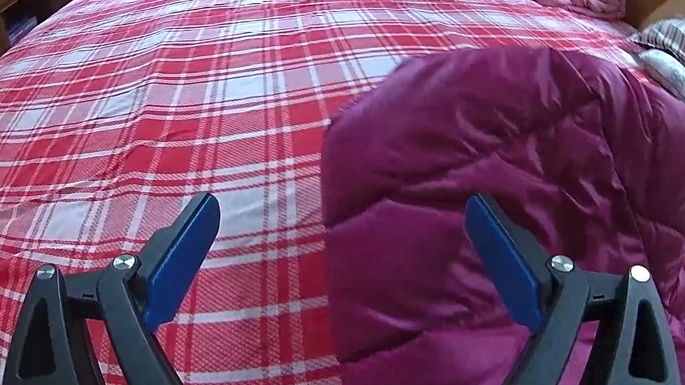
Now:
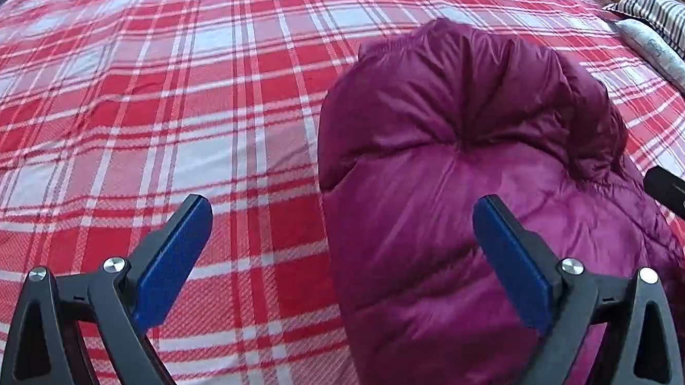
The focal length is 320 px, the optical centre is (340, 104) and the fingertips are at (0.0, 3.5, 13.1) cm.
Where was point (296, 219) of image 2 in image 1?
[321, 270]
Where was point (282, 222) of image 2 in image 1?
[309, 273]
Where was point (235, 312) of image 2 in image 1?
[263, 353]
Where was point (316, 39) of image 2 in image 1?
[344, 90]
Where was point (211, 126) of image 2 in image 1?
[244, 177]
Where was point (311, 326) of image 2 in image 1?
[331, 368]
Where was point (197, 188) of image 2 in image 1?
[230, 237]
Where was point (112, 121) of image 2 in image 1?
[147, 167]
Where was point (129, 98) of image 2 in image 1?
[163, 144]
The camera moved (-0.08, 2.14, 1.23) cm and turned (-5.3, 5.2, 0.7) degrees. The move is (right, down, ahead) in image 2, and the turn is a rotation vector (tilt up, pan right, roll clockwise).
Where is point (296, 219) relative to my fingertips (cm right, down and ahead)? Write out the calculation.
Same point in image 1: (321, 270)
Lens distortion: too large to triangulate
Depth by eye ≈ 18.5 cm
Right of the camera ≈ -2.7 cm
Down from the camera ≈ 7.0 cm
Offset = (right, down, depth) − fingertips = (-2.7, 7.0, 18.5) − (0.0, 3.5, 13.1) = (-2.7, 3.5, 5.4) cm
Between the fingers? no
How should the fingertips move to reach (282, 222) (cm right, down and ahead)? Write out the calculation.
Same point in image 1: (309, 273)
Lens distortion: too large to triangulate
Depth by eye ≈ 18.3 cm
Right of the camera ≈ -3.5 cm
Down from the camera ≈ 7.1 cm
Offset = (right, down, depth) − fingertips = (-3.5, 7.1, 18.3) − (0.0, 3.5, 13.1) = (-3.5, 3.6, 5.2) cm
Between the fingers? no
